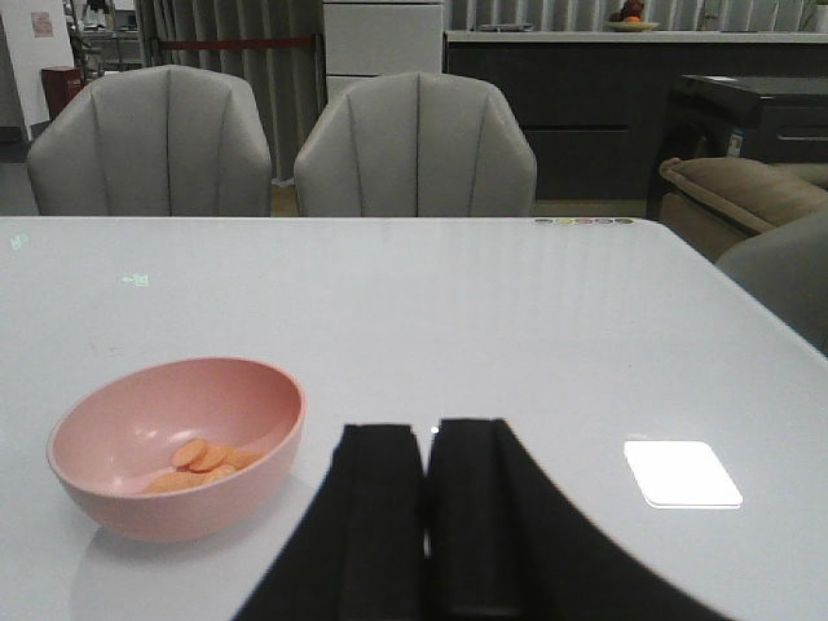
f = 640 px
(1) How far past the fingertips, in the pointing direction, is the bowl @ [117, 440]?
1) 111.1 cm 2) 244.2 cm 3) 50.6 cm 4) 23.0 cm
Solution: 4)
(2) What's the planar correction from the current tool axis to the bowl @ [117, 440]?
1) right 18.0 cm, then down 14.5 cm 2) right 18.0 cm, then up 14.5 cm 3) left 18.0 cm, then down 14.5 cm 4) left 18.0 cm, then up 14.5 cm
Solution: 3)
